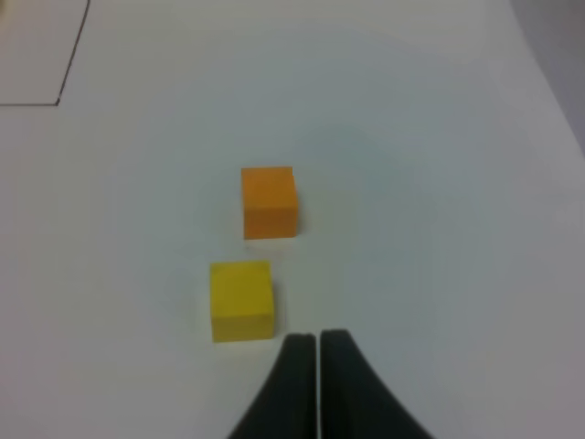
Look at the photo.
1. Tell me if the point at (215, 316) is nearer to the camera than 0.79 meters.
Yes
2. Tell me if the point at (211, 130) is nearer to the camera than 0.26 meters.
No
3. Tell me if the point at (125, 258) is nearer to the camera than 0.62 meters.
Yes
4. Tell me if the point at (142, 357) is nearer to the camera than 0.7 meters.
Yes
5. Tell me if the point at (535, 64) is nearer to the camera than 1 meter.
Yes
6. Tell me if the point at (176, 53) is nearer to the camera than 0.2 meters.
No
